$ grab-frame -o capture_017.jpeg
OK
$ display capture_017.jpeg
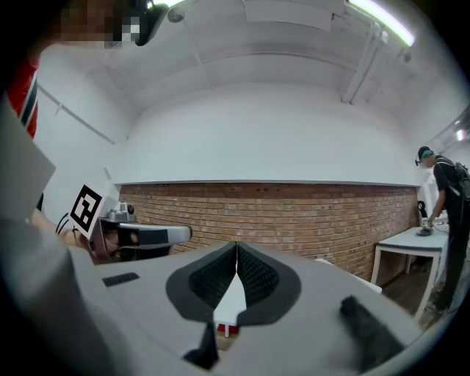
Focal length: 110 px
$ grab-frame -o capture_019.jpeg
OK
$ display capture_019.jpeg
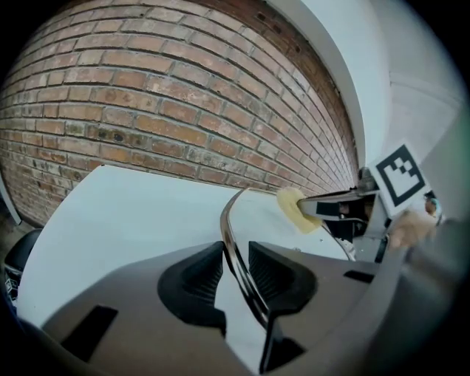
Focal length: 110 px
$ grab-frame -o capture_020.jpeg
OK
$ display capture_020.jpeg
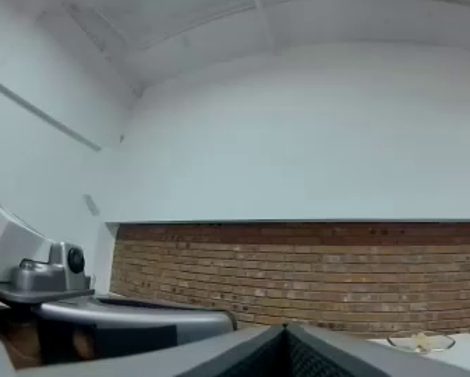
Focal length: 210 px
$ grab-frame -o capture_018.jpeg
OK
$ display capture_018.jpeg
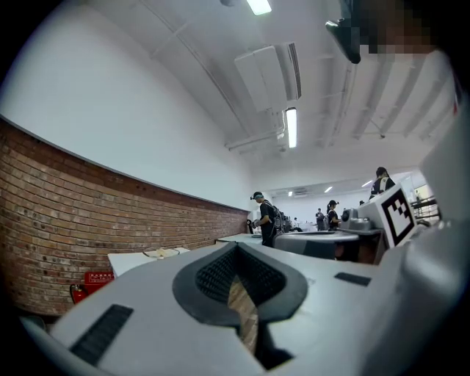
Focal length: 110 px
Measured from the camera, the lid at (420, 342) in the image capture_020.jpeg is 0.561 m away.
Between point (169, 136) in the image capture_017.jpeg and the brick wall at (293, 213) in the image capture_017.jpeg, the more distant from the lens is point (169, 136) in the image capture_017.jpeg.
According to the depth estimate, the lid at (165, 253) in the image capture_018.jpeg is 0.861 m from the camera.
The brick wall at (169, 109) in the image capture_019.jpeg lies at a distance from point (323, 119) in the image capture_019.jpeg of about 0.740 m.
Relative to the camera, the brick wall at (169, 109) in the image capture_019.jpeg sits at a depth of 0.257 m.
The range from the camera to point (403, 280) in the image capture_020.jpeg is 0.910 m.
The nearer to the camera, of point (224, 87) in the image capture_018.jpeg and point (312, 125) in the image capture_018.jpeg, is point (224, 87) in the image capture_018.jpeg.
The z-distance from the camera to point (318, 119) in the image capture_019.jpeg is 0.460 m.
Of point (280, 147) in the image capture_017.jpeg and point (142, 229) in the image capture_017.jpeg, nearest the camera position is point (142, 229) in the image capture_017.jpeg.
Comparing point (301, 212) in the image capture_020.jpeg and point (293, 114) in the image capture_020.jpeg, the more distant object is point (293, 114) in the image capture_020.jpeg.
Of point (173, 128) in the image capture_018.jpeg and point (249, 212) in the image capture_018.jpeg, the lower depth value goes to point (173, 128) in the image capture_018.jpeg.
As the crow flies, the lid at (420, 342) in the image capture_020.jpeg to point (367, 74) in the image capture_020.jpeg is 1.879 m.
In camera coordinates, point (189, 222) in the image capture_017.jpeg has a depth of 1.085 m.
